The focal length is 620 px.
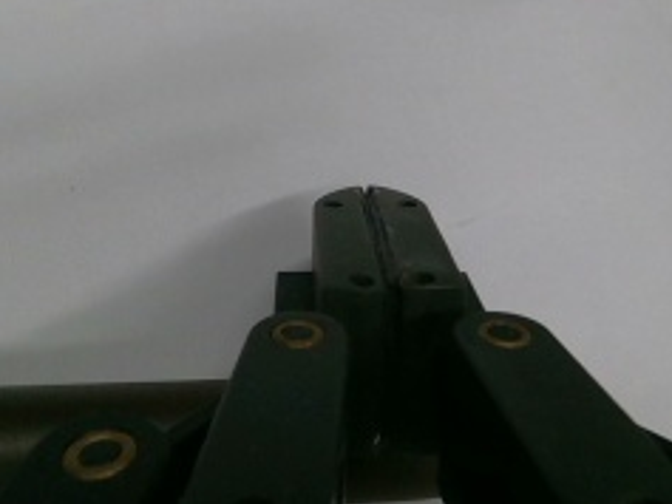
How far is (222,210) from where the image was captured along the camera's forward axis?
0.11m

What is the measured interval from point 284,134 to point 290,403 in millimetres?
69

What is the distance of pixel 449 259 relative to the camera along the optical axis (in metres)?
0.08

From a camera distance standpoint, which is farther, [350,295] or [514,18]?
[514,18]

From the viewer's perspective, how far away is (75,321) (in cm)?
10.0

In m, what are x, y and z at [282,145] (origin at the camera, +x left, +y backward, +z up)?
(0.010, -0.117, 0.020)

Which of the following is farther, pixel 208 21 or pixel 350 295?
pixel 208 21

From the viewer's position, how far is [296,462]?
0.177ft

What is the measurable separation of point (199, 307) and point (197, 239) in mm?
12

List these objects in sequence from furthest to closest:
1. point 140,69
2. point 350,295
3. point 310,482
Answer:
point 140,69 > point 350,295 > point 310,482

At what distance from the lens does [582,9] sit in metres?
0.15

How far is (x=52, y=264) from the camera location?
10.1 centimetres

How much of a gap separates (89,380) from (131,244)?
0.077 ft

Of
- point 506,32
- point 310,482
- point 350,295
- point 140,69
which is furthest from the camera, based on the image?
point 506,32

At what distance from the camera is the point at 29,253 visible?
10.1 centimetres

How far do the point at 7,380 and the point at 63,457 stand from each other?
4.8 cm

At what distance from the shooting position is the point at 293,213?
115 mm

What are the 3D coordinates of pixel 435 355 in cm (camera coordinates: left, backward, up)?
(-1.2, -7.8, -1.3)

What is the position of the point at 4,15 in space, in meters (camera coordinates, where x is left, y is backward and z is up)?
(0.061, -0.109, 0.043)

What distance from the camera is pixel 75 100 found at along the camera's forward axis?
0.358ft

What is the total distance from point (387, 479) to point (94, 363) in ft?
0.16

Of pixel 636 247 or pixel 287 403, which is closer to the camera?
pixel 287 403

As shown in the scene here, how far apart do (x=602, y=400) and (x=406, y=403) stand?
0.082ft
